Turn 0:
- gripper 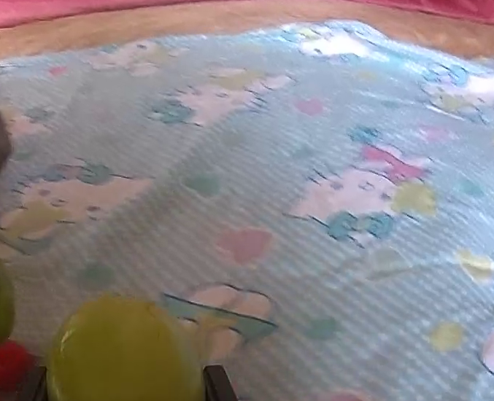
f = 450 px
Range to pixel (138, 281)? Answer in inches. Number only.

9.6

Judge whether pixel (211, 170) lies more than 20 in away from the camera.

No.

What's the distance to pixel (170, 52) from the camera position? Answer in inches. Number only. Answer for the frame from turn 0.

19.5

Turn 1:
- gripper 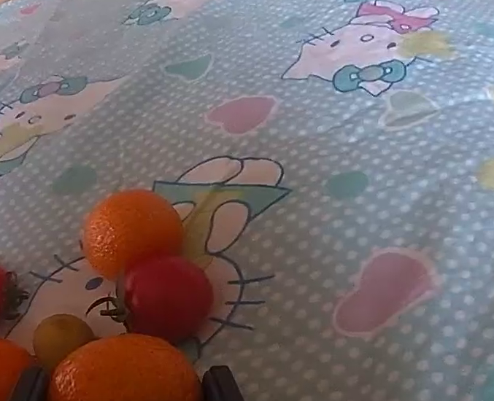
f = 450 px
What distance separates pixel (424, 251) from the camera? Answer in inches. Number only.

5.9

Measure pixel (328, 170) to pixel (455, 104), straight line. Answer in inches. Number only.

3.2

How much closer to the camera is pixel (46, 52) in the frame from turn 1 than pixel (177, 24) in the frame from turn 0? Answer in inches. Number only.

9.2

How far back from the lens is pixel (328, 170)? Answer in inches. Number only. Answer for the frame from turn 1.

7.4

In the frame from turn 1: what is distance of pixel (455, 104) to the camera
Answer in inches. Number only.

7.9

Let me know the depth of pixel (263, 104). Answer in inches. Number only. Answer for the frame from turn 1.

8.9

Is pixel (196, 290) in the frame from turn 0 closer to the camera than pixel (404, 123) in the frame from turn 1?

No.

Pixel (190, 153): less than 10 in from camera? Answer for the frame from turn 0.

No.

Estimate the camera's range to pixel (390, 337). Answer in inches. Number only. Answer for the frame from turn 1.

5.1

